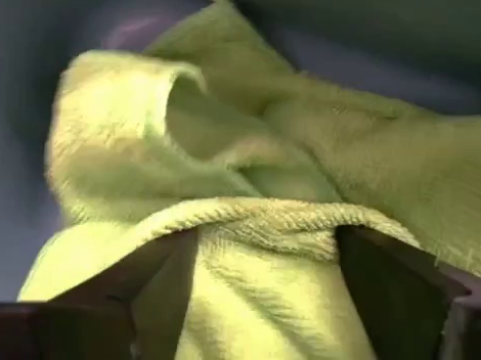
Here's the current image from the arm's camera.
- what's the in-plane offset to the cloth at pixel column 206, row 139 from the tool tip's line
(Unit: m) Answer in a sentence.
- In the plane perpendicular to the gripper's axis, the tool must move to align with the cloth at pixel column 206, row 139 by 0.021 m left and 0.031 m up.
